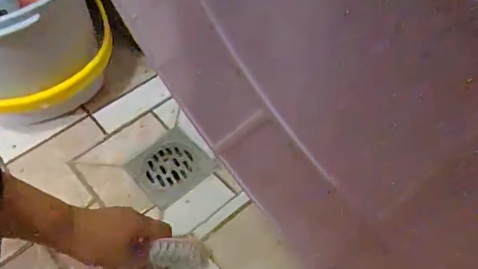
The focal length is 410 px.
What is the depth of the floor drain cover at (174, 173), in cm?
62.8
